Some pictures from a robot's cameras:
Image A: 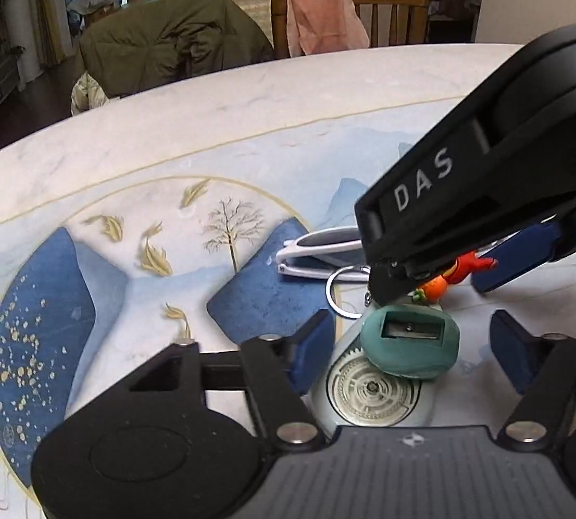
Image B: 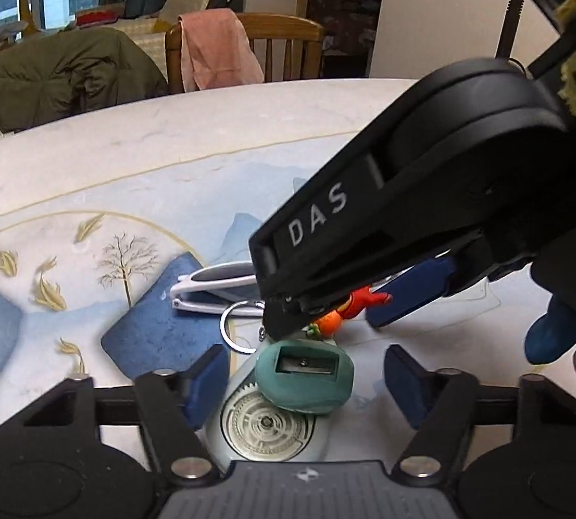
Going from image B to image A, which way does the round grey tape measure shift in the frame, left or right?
Right.
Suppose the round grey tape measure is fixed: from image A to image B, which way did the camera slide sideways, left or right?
Right.
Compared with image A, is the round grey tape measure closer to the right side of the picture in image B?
No.
